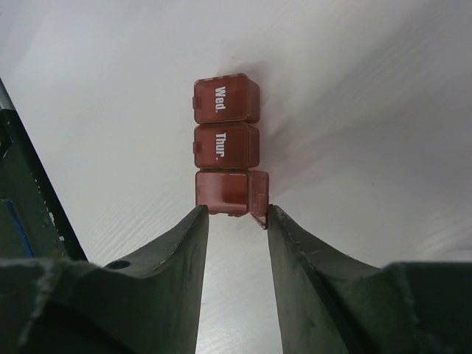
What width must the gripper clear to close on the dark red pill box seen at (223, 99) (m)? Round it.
0.03 m
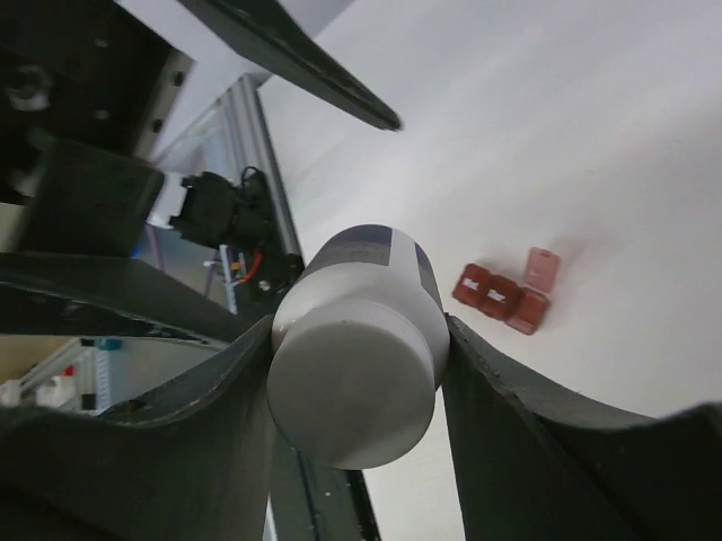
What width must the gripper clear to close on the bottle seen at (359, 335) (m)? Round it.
0.05 m
